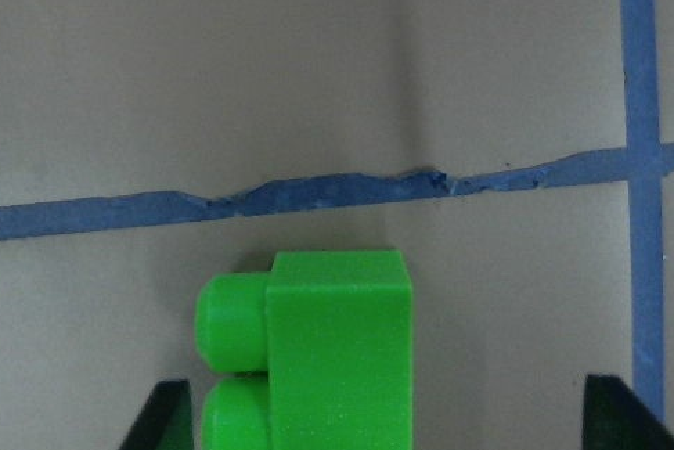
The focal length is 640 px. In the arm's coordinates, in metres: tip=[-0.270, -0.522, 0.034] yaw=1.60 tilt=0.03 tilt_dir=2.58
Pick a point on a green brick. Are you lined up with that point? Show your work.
Green brick: pixel (330, 369)
Spot straight below the gripper: (381, 380)
Error right in the picture: about -0.013 m
Error up in the picture: about 0.003 m
Picture right, in the arm's axes = (cos(yaw), sin(yaw)) = (cos(1.60), sin(1.60)) = (-0.029, 1.000)
Picture up, in the arm's axes = (-sin(yaw), cos(yaw)) = (-1.000, -0.029)
Move = error right * picture right + error up * picture up = -0.013 * (-0.029, 1.000) + 0.003 * (-1.000, -0.029) = (-0.003, -0.013) m
Goal = tip + move = (-0.270, -0.522) + (-0.003, -0.013) = (-0.273, -0.535) m
Distance to move = sqrt((-0.003)^2 + (-0.013)^2) = 0.013 m
Lined up (within 0.02 m)? 0.013 < 0.02, so yes
